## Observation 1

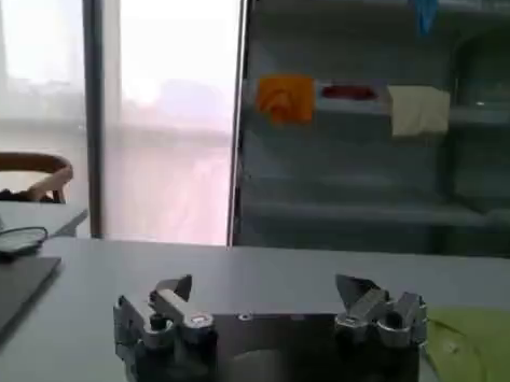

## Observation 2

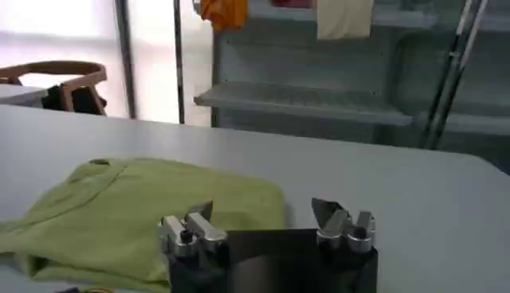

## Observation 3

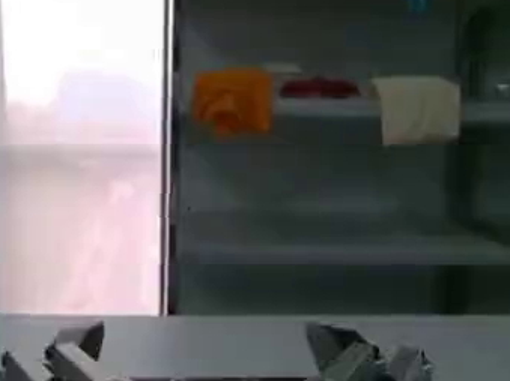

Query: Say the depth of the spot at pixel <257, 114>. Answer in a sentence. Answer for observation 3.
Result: The image puts the spot at pixel <257, 114> at a depth of 3.8 ft.
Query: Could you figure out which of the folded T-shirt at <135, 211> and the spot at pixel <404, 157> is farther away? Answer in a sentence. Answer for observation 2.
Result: Of the folded T-shirt at <135, 211> and the spot at pixel <404, 157>, the one sitting further away is the spot at pixel <404, 157>.
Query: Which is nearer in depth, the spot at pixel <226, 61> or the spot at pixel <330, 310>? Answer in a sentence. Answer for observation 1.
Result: In the comparison between the spot at pixel <226, 61> and the spot at pixel <330, 310>, the closer to the camera is the spot at pixel <330, 310>.
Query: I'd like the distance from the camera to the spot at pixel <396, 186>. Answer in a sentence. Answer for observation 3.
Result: The image puts the spot at pixel <396, 186> at a depth of 5.5 ft.
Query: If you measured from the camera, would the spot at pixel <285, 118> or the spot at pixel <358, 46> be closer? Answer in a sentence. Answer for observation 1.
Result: Between the spot at pixel <285, 118> and the spot at pixel <358, 46>, the one that comes first in depth is the spot at pixel <285, 118>.
